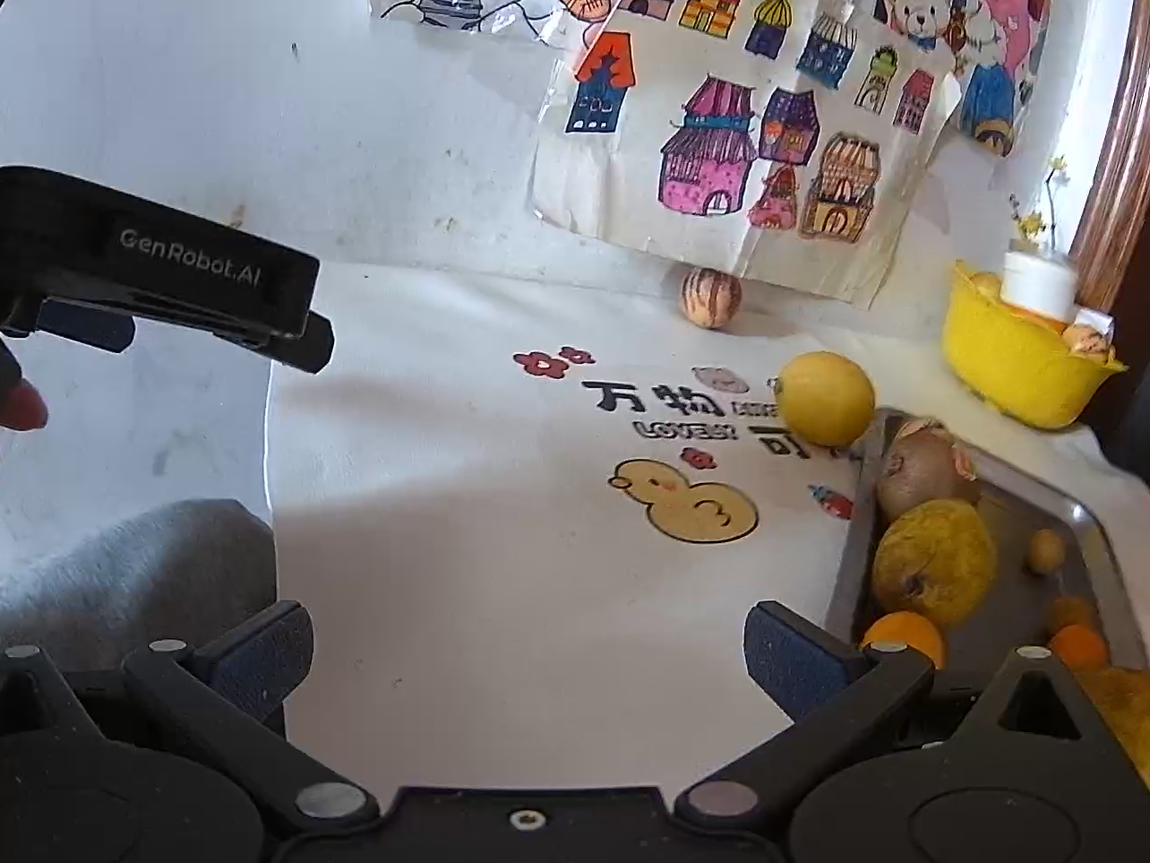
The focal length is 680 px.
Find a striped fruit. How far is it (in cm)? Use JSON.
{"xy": [711, 299], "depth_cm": 47.4}
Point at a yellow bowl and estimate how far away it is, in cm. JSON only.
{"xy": [1014, 366], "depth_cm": 48.0}
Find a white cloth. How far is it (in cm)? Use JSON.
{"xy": [485, 617], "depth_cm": 21.9}
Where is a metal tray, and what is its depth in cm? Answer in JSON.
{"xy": [1094, 537], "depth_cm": 33.5}
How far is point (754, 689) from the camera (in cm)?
21.3
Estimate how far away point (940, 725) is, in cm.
7.0
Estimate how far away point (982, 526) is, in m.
0.233
